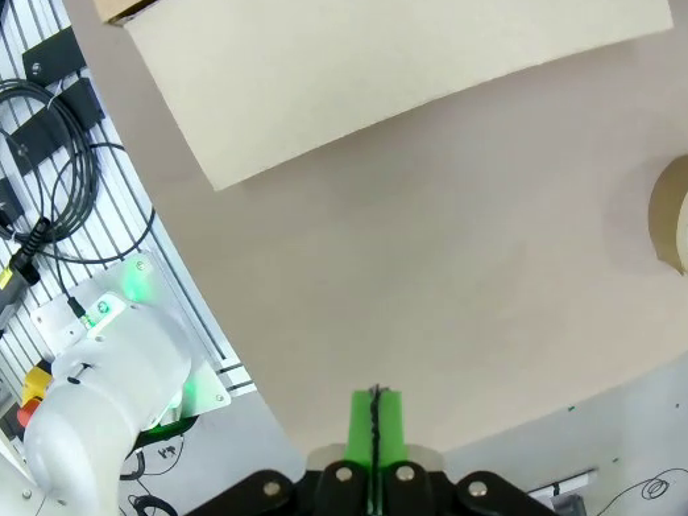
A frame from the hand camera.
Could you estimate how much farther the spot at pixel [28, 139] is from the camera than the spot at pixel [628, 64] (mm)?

174 mm

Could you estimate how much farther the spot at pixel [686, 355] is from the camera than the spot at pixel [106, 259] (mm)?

841 mm

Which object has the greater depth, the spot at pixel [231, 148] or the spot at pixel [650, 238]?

the spot at pixel [650, 238]

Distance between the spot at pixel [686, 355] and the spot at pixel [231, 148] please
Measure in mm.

1809 mm

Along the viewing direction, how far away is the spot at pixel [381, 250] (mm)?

392 mm

